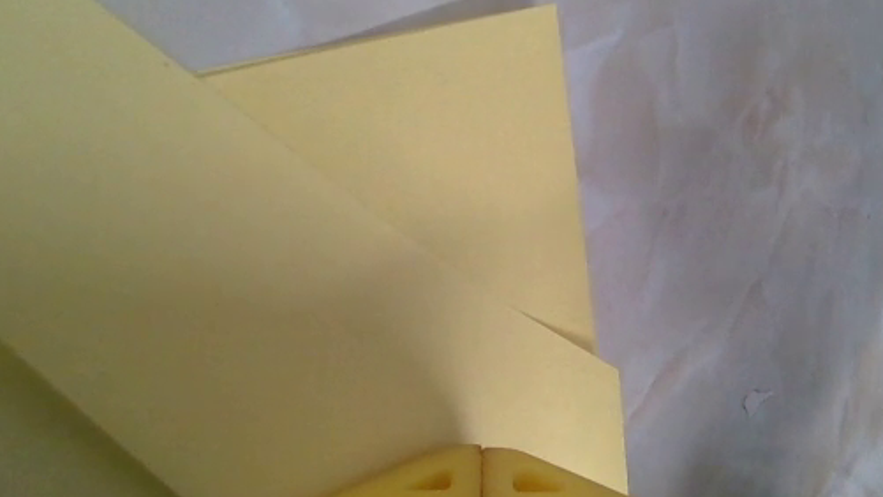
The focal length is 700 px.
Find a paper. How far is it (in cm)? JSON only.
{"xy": [252, 332], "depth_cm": 7.3}
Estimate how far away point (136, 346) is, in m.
0.064
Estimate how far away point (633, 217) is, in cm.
12.2
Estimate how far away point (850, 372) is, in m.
0.221
